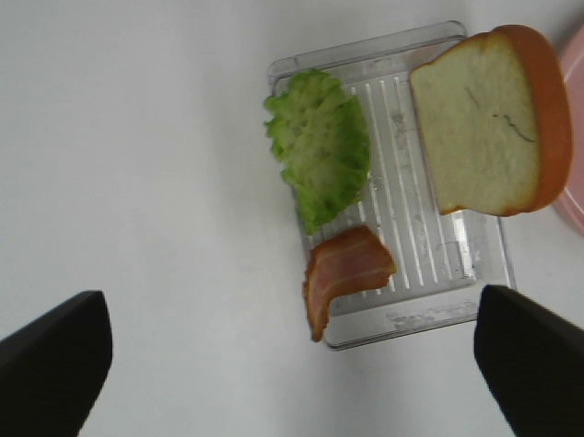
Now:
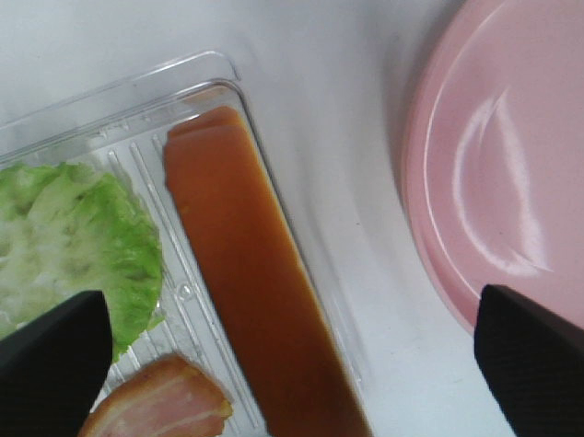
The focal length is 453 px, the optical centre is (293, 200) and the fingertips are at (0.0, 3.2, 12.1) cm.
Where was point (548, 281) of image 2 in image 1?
out of view
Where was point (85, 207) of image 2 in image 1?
[339, 114]
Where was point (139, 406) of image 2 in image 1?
[335, 257]
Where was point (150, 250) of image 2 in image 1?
[364, 152]
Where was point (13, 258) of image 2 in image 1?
[304, 131]
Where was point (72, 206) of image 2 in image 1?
[334, 111]
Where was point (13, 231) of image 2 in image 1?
[310, 114]
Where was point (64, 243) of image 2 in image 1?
[323, 133]
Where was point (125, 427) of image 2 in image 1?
[326, 270]
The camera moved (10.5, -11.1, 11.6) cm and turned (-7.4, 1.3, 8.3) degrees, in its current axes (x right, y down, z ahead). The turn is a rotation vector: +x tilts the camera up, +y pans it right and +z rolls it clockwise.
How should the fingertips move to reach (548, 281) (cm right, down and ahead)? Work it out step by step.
Match in image 1: out of view, so can't triangulate
Depth ≈ 22.8 cm
Right of the camera ≈ 12.7 cm
Down from the camera ≈ 4.0 cm
From the fingertips = (right, down, depth) − fingertips = (12.7, 4.0, 22.8) − (0.0, 3.2, 12.1) = (12.7, 0.8, 10.7) cm
Between the fingers? no
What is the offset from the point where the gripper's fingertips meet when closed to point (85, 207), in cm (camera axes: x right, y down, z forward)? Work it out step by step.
Match in image 1: (339, 114)
Lens distortion: small
Without the rotation = (339, 114) rotated by (7.4, -1.3, -8.3) degrees = (312, 47)
Shift in x = 312 − 85 = 227 px
Pixels from centre = 312 − 293 = 19 px
Depth = (focal length × move right − pixels from centre × move ahead) ÷ shift = (453 × 10.5 − 19 × 11.6) ÷ 227 = (4756.5 − 220.4) ÷ 227 = 4536.1 ÷ 227 = 20.0 cm
Right of the camera = (x − centre x) × depth ÷ focal length = (85 − 293) × 20.0 ÷ 453 = -9.2 cm
Down from the camera = (y − centre y) × depth ÷ focal length = (207 − 200) × 20.0 ÷ 453 = 0.3 cm
From the fingertips = (right, down, depth) − fingertips = (-9.2, 0.3, 20.0) − (0.0, 3.2, 12.1) = (-9.2, -2.9, 7.9) cm
Between the fingers? no
